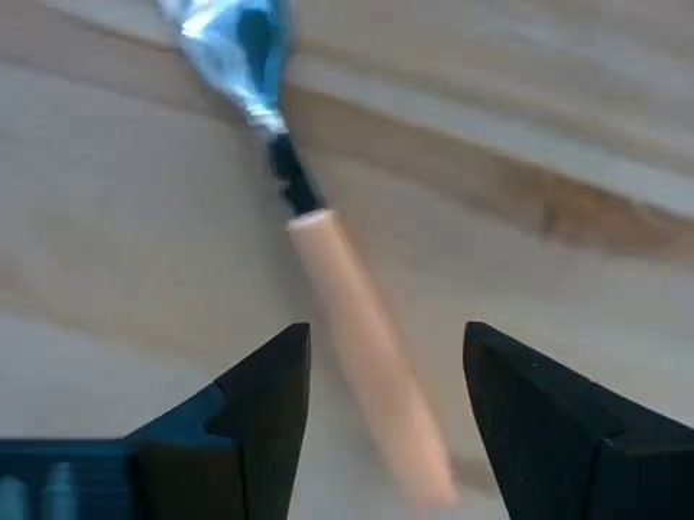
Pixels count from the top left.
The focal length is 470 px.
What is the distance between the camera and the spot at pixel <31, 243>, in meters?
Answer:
0.130
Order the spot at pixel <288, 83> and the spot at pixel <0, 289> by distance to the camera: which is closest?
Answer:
spot at pixel <288, 83>
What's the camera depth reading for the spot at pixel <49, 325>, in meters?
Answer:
0.145
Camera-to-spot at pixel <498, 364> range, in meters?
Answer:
0.087
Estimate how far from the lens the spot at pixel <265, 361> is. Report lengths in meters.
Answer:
0.082
